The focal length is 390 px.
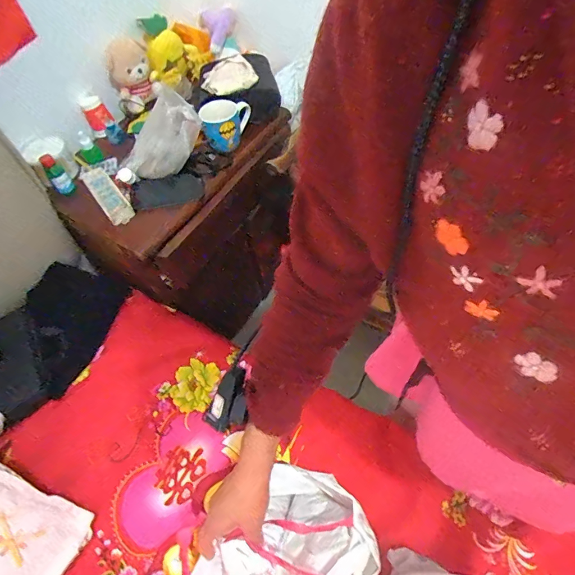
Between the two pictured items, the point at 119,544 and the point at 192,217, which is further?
the point at 192,217

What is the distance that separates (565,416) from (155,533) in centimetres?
63.0

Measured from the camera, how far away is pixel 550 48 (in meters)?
0.131

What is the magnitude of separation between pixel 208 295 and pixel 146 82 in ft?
1.959

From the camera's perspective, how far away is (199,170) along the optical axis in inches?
37.14

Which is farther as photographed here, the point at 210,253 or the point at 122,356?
the point at 210,253

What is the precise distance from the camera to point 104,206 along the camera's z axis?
819mm

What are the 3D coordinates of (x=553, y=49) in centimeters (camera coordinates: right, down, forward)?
(8.9, -8.0, 13.0)

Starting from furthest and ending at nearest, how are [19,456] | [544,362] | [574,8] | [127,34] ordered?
[127,34] > [19,456] > [544,362] > [574,8]

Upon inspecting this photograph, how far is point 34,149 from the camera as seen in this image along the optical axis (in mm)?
924

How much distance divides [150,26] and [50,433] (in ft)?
3.469

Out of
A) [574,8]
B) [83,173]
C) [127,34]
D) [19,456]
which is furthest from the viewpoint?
[127,34]

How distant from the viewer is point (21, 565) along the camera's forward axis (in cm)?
55.3

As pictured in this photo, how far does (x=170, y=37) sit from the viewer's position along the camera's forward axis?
109.3 cm

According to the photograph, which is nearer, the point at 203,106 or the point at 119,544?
the point at 119,544

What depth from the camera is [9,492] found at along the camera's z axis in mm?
586

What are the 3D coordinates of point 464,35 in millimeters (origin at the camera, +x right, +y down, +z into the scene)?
(69, -98, 151)

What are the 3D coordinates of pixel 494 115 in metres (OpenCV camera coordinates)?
(0.078, -0.064, 0.145)

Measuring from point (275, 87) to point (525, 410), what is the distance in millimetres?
1018

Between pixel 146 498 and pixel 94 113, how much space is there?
2.899 ft

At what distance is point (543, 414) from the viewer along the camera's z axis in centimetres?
23.3

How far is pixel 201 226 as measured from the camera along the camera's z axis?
0.904m

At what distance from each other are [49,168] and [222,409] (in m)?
0.716
